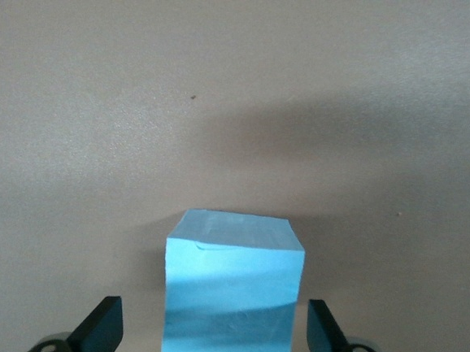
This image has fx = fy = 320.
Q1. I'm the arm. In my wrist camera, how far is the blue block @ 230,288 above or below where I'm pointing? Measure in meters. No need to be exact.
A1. up 0.03

